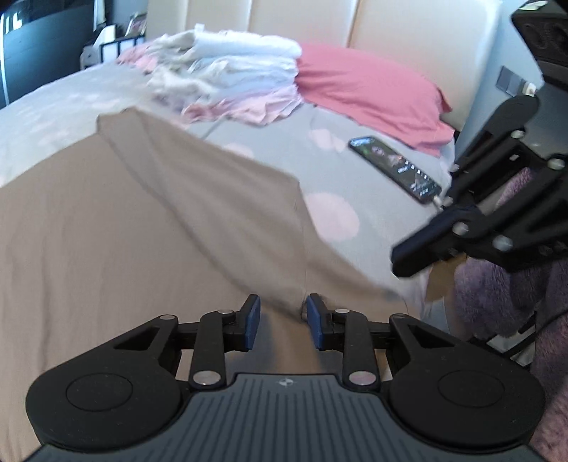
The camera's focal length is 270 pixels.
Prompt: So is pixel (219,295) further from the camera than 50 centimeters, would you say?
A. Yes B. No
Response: B.

